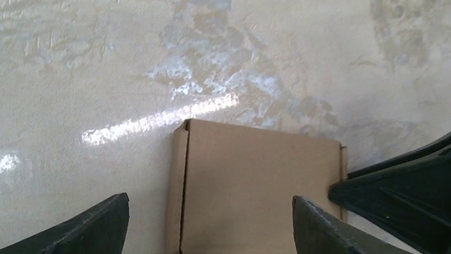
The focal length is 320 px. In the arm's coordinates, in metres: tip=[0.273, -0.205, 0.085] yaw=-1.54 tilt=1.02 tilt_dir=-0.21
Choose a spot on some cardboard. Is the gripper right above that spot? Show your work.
Cardboard: at (236, 178)
Spot straight below the gripper: (183, 199)
Gap right in the picture ≈ 0.034 m
Gap up in the picture ≈ 0.013 m
Picture right, in the arm's axes = (cos(yaw), sin(yaw)) = (cos(-1.54), sin(-1.54)) = (0.031, -1.000)
Picture up, in the arm's axes = (-sin(yaw), cos(yaw)) = (1.000, 0.031)
Move = gap right × picture right + gap up × picture up = 0.034 × (0.031, -1.000) + 0.013 × (1.000, 0.031) = (0.014, -0.034) m
New position = tip + move = (0.273, -0.205) + (0.014, -0.034) = (0.287, -0.239) m
Length of the move = √(0.014² + (-0.034)²) = 0.037 m
Lined up (within 0.02 m)? 0.037 ≥ 0.02, so no
